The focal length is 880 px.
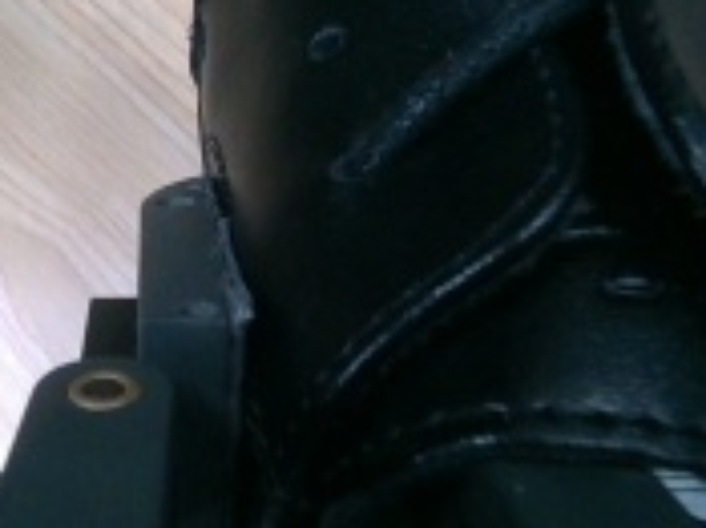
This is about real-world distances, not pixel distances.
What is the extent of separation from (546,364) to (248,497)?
31mm

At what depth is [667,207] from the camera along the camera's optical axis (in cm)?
7.3

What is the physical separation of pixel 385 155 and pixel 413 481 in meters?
0.03

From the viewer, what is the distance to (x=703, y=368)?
0.07 meters

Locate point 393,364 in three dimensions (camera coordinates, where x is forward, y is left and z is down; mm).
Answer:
(71, -3, 8)

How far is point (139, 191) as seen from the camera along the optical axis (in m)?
0.21

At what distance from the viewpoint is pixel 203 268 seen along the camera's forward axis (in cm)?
8.4

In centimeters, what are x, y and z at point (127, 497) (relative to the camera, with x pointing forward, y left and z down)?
(6.0, 1.6, 1.6)

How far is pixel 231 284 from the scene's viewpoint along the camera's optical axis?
8.3cm

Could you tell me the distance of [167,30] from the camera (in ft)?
0.68

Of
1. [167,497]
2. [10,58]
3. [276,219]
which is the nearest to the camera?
[167,497]

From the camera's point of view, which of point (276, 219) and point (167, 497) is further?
point (276, 219)

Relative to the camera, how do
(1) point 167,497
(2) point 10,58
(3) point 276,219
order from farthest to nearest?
1. (2) point 10,58
2. (3) point 276,219
3. (1) point 167,497

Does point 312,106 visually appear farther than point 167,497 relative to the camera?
Yes

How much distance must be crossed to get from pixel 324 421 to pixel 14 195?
0.17 m

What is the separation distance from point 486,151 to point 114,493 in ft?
0.13

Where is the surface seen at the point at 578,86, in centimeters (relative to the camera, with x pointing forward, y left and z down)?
(7.7, -1.8, -1.5)

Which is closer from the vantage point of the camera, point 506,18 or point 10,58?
point 506,18

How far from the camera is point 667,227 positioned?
0.237 ft

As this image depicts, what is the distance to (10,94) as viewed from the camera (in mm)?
220

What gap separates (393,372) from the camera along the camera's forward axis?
0.07 m

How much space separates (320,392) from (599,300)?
2.2 centimetres
